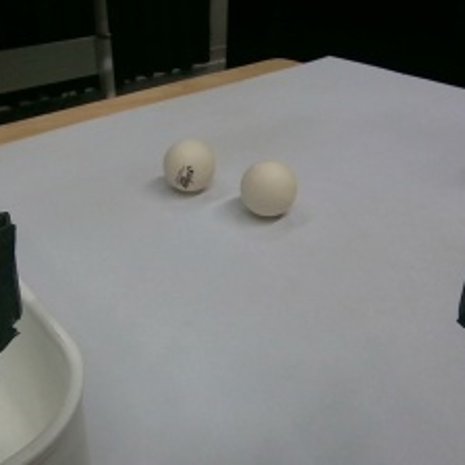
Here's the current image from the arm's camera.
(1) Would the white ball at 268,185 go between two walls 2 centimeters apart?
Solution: no
